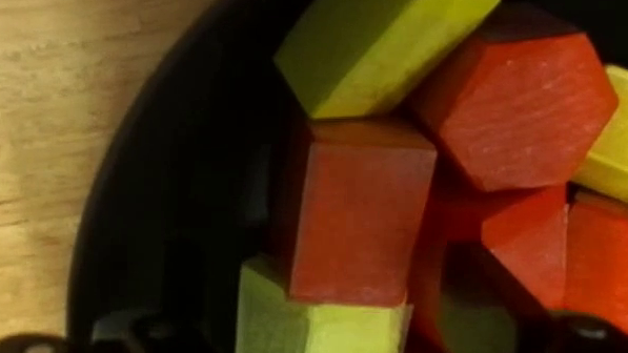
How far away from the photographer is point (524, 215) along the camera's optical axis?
0.585ft

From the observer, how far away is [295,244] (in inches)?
6.60

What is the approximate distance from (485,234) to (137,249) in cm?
7.5

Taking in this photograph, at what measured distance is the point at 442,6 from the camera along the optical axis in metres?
0.153

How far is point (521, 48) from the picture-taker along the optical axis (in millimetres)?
166

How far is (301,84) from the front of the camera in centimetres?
16.7

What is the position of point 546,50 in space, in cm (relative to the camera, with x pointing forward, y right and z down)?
(16.7, 4.6, -2.5)

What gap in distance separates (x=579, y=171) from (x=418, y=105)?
0.050 m

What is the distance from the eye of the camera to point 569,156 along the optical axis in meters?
0.179

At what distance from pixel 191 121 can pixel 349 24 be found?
0.040 meters

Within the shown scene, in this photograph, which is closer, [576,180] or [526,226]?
[526,226]

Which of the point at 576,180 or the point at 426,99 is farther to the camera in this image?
the point at 576,180

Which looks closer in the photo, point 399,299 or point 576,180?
point 399,299

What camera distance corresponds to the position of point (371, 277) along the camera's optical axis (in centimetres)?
17.3

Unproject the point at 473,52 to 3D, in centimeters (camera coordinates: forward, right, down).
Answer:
(16.6, 3.2, -2.5)

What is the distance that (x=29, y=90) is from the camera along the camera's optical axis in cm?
18.2

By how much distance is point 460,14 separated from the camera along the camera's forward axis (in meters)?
0.158

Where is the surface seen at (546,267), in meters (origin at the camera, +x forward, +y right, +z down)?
(0.187, 0.053, 0.021)

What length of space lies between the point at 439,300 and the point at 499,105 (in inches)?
1.87
